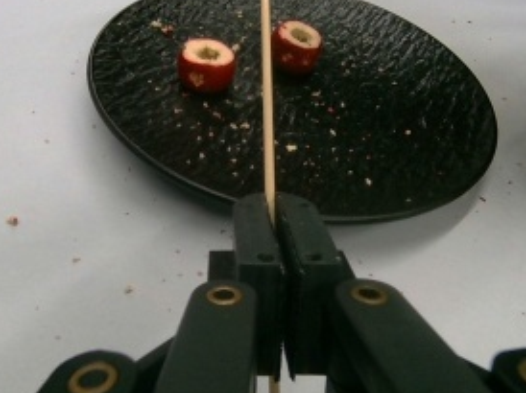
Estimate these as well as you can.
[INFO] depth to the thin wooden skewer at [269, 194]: 113 mm
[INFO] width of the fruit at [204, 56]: 29 mm
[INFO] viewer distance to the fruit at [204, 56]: 215 mm
